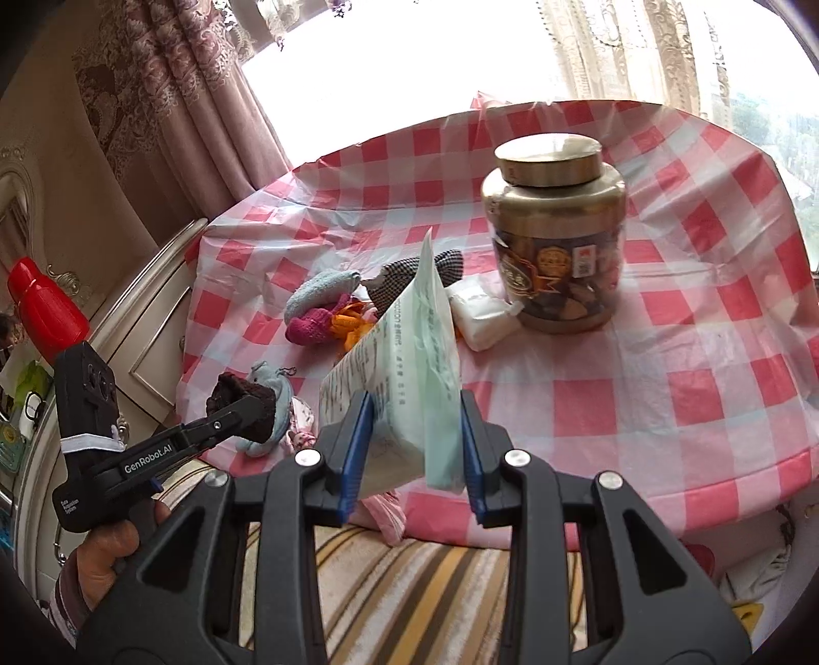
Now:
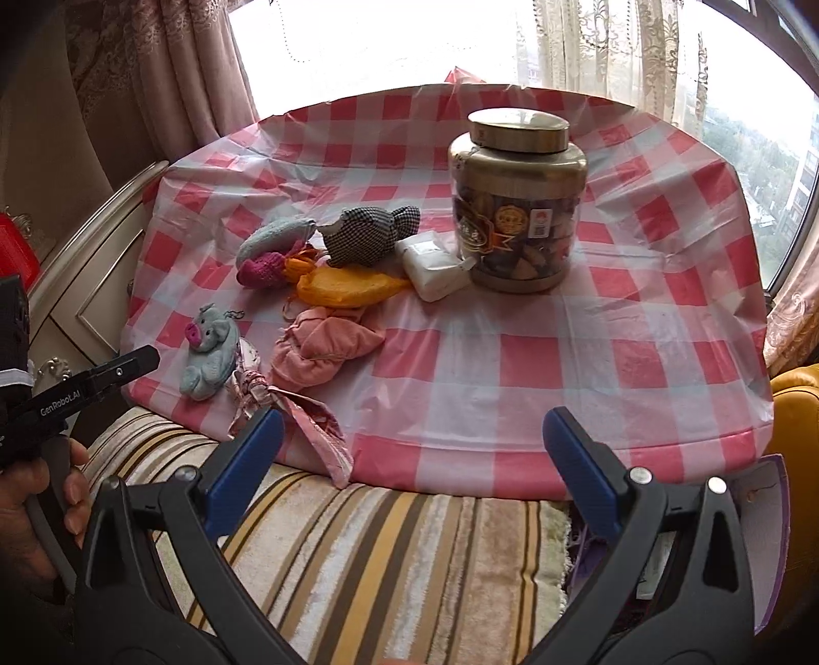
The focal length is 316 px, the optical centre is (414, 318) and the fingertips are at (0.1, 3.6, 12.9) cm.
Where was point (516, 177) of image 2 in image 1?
[554, 216]
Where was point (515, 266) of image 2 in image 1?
[563, 306]
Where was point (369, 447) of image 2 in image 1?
[422, 505]
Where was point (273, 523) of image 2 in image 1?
[324, 579]
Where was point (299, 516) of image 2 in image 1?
[349, 573]
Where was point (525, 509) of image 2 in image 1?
[573, 562]
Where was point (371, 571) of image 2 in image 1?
[415, 624]
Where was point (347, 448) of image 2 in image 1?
[400, 507]
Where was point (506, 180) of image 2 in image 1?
[544, 221]
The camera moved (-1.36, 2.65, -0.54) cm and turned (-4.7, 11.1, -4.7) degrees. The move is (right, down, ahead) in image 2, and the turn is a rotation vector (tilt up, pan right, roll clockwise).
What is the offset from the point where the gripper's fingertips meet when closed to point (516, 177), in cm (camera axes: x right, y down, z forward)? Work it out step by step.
In image 1: (554, 216)
Lens distortion: too large to triangulate
Depth by eye ≈ 23.1 cm
Right of the camera ≈ 8.4 cm
Down from the camera ≈ -11.6 cm
From the fingertips = (right, down, depth) - fingertips = (8.4, -11.6, 23.1) - (0.1, 3.6, 12.9) = (8.3, -15.2, 10.2) cm
Between the fingers? no
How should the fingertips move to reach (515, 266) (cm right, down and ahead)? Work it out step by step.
In image 1: (563, 306)
Lens distortion: too large to triangulate
Depth by eye ≈ 29.3 cm
Right of the camera ≈ 9.8 cm
Down from the camera ≈ -5.1 cm
From the fingertips = (right, down, depth) - fingertips = (9.8, -5.1, 29.3) - (0.1, 3.6, 12.9) = (9.7, -8.7, 16.4) cm
Between the fingers? no
